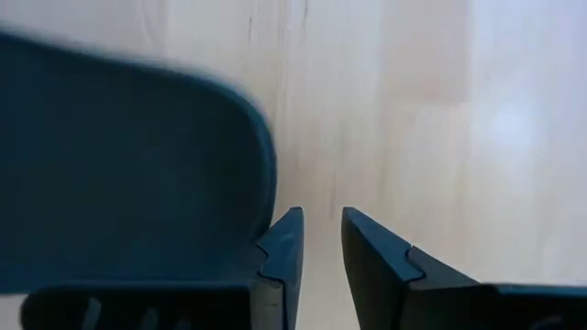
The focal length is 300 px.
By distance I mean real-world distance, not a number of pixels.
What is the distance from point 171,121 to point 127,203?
3.8 centimetres

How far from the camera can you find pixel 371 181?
0.467 ft

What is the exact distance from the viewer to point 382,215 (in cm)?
14.3

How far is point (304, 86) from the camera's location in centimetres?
13.7

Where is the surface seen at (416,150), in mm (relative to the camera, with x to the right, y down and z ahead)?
(59, -9, 146)

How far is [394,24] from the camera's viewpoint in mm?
144

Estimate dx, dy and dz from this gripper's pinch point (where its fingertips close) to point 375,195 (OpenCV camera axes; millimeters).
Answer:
(28, -6, 33)

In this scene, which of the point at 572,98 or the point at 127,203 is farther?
the point at 572,98

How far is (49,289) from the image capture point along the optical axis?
3.4 cm

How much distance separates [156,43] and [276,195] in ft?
0.276

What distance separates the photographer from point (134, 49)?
0.411 feet

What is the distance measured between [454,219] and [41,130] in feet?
0.615

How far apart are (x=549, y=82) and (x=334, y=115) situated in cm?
12.2

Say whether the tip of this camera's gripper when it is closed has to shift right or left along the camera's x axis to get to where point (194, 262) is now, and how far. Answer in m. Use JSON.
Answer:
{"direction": "left", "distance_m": 0.052}

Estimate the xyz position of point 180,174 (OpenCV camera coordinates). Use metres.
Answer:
(-0.048, 0.003, 0.123)

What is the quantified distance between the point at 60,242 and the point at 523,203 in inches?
8.55

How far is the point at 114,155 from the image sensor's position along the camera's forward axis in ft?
0.391

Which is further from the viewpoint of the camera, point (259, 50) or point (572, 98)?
point (572, 98)

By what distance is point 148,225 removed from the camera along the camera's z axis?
0.395 feet

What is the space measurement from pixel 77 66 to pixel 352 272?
0.430ft

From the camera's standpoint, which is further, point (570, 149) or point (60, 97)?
point (570, 149)

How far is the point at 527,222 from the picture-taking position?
0.512ft

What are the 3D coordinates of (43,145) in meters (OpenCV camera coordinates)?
(-0.099, -0.009, 0.115)

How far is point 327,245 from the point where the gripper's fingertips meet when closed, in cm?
3.4

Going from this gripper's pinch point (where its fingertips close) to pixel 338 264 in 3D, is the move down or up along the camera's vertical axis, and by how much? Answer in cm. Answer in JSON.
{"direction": "down", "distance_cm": 2.6}
